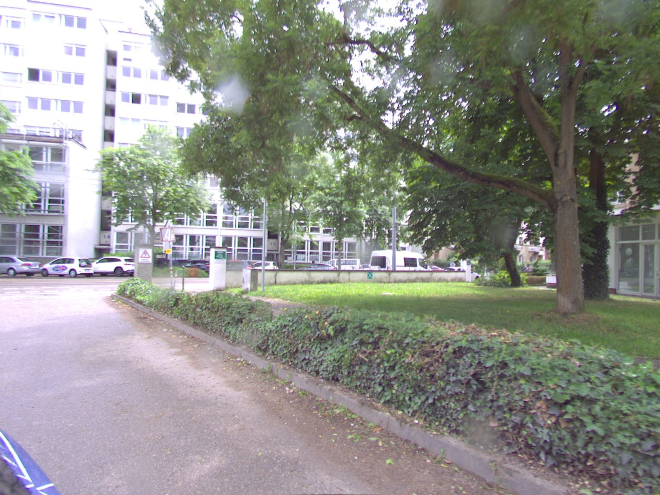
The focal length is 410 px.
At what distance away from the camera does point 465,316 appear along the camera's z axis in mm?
8826

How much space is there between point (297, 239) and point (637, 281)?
32.7m

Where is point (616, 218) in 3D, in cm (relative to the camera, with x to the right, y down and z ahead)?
(824, -81, 1168)

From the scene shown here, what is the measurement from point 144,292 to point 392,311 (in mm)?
7394

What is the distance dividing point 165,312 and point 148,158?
2832cm

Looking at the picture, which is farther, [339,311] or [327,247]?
[327,247]

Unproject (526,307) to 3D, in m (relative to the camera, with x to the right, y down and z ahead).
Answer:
(4.90, 1.46, 10.11)

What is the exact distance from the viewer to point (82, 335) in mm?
7963

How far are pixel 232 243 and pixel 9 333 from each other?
136 ft

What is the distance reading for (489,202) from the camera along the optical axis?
1241 cm

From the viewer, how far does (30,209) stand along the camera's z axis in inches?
1501

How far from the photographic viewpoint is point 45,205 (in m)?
37.7

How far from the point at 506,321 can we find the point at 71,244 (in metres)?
40.9

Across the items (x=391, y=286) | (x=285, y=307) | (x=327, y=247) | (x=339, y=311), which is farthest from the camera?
(x=327, y=247)

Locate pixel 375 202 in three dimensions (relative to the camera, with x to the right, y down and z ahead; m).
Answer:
(1.62, -1.56, 14.53)

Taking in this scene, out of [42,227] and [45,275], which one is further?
[42,227]

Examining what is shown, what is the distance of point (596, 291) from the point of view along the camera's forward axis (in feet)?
69.7

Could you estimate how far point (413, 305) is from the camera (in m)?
11.6

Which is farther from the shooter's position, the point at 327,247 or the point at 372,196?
the point at 327,247

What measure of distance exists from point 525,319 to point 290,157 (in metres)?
5.72

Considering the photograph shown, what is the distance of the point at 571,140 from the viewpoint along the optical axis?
828 centimetres

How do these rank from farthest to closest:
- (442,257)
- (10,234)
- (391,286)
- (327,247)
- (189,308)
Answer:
1. (442,257)
2. (327,247)
3. (10,234)
4. (391,286)
5. (189,308)

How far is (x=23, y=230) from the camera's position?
122 ft
